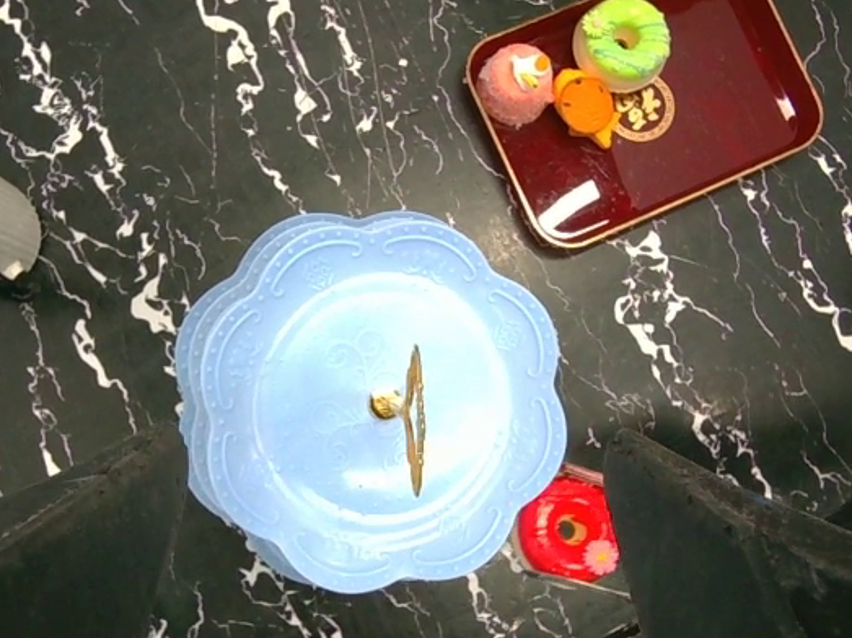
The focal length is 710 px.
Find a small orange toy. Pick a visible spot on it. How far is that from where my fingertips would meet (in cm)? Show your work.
Where the fingertips would meet: at (393, 435), depth: about 14.9 cm
Small orange toy: at (582, 101), depth: about 50.6 cm
Forward = object depth - fingertip depth = 50.6 - 14.9 = 35.7 cm
Right of the fingertips: about 13.1 cm
Down from the fingertips: about -19.8 cm
Distance = sqrt(forward^2 + right^2 + down^2) = sqrt(35.7^2 + 13.1^2 + (-19.8)^2) = 42.9 cm
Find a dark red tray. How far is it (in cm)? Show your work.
Location: (735, 117)
Edge pixels: (503, 157), (787, 34)
Size in pixels = sqrt((787 - 503)^2 + (157 - 34)^2) = 309 px
Physical size: about 23.7 cm
Depth = focal length * physical size / size in pixels = 710 * 23.7 / 309 = 54.5 cm
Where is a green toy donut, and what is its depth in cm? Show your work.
Location: (621, 44)
Edge pixels: (585, 14), (661, 69)
Size in pixels = sqrt((661 - 585)^2 + (69 - 14)^2) = 94 px
Physical size: about 6.7 cm
Depth = focal length * physical size / size in pixels = 710 * 6.7 / 94 = 50.6 cm
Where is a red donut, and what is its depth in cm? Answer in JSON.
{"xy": [567, 544], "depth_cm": 41.0}
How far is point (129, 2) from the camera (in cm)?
51.8
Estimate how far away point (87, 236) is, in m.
0.505
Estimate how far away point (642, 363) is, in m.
0.522
